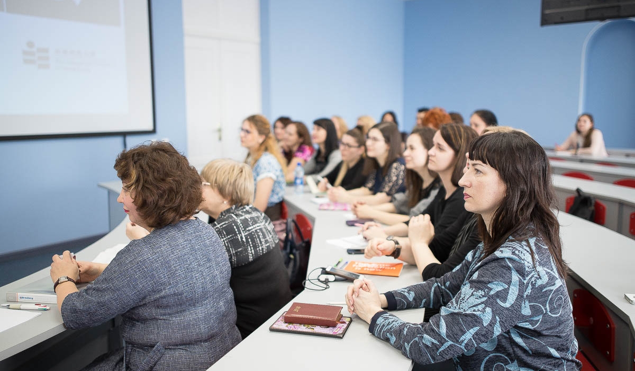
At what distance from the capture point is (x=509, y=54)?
29.9ft

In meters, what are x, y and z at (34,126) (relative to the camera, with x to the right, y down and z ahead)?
(-2.75, -0.57, 4.57)

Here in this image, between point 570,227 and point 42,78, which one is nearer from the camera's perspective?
point 570,227

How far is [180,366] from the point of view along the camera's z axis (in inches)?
61.1

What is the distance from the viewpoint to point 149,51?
17.8 ft

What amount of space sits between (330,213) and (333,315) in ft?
6.68

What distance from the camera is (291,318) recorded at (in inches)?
60.9

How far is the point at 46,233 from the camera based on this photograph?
15.9 ft

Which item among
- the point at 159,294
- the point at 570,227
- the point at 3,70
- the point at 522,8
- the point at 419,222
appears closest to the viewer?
the point at 159,294

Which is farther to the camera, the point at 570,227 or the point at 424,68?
the point at 424,68

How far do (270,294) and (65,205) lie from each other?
372 cm

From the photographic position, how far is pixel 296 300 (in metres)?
1.79

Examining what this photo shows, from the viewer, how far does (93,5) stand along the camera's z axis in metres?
4.88

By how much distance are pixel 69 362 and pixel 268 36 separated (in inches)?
223

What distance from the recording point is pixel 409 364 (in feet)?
4.34

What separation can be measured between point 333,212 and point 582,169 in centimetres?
323

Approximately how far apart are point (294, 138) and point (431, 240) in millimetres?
3556

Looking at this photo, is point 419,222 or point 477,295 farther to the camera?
point 419,222

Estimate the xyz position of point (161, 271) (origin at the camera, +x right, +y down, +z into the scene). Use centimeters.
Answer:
(-49, 27, 149)

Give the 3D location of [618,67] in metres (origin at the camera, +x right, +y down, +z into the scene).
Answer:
(5.35, -2.09, 8.38)

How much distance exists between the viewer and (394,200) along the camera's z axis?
3.67 m

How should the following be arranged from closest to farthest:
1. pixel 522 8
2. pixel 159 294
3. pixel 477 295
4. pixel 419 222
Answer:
1. pixel 477 295
2. pixel 159 294
3. pixel 419 222
4. pixel 522 8

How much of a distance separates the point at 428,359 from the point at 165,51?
17.2ft
